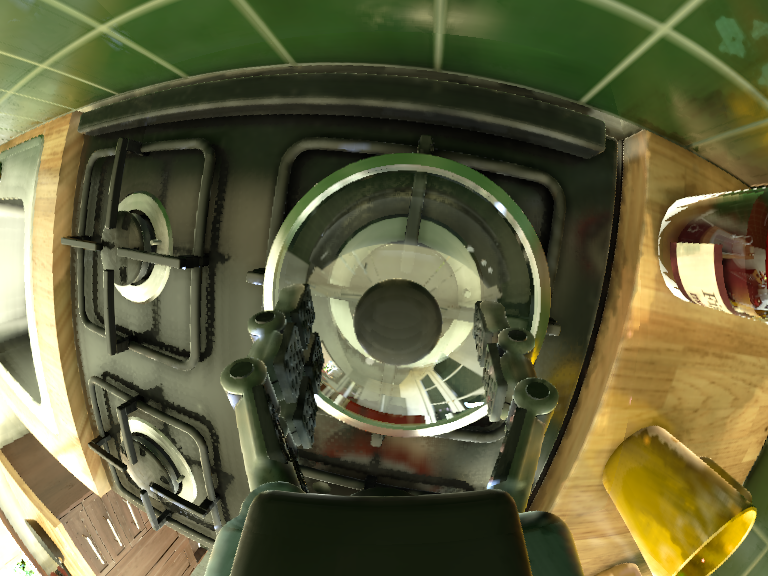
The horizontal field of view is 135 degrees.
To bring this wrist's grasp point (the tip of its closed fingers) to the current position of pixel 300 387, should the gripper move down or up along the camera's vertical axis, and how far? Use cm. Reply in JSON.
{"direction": "down", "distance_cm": 2.0}

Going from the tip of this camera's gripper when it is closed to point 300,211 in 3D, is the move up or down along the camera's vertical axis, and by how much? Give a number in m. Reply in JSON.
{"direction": "up", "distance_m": 0.065}

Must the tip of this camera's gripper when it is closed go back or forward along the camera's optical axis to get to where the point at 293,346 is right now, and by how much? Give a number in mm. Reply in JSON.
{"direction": "back", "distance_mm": 40}

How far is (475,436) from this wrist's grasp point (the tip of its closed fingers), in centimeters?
15.0

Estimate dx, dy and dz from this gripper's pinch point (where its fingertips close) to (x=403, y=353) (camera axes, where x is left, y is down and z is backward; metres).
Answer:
(-0.004, 0.011, 0.000)

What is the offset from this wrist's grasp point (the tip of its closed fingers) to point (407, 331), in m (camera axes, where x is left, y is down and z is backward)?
(-0.005, 0.000, 0.001)

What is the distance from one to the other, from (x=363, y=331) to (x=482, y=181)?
4.21 inches

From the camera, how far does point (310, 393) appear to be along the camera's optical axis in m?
0.12

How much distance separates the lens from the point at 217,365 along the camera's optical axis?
273 mm

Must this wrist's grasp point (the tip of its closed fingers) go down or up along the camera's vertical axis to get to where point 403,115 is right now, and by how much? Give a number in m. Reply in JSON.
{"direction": "up", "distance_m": 0.142}

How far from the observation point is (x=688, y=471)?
13.6 cm

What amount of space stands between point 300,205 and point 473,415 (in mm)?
169

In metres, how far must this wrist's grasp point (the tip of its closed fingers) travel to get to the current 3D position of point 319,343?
0.04

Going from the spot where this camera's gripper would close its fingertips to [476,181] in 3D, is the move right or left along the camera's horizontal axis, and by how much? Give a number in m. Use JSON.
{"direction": "right", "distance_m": 0.047}

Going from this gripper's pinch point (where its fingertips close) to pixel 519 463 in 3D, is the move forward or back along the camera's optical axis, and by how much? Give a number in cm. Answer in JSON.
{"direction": "back", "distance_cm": 7.5}

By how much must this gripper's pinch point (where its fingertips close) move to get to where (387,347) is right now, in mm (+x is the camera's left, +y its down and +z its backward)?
(3, 8, -1)

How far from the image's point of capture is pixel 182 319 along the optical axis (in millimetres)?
272

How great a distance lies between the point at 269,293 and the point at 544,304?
16.9 centimetres

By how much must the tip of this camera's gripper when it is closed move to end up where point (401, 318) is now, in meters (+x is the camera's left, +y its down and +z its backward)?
(-0.003, -0.005, 0.002)

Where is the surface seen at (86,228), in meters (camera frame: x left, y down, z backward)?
(0.367, -0.073, -0.280)
